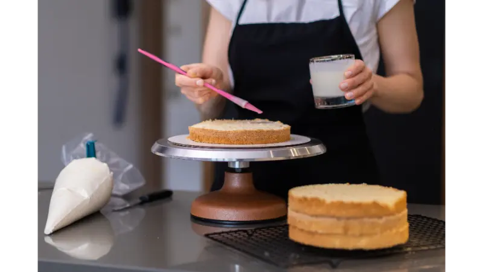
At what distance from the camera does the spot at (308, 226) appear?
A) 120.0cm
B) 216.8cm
A) 120.0cm
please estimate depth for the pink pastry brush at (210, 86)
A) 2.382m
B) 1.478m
B) 1.478m
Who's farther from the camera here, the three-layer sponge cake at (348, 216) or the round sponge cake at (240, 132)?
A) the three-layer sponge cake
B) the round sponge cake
B) the round sponge cake
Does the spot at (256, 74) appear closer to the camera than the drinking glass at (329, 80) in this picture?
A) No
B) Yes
A) No
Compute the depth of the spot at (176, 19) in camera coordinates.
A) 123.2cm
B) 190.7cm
B) 190.7cm
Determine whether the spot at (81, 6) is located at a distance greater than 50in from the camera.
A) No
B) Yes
B) Yes
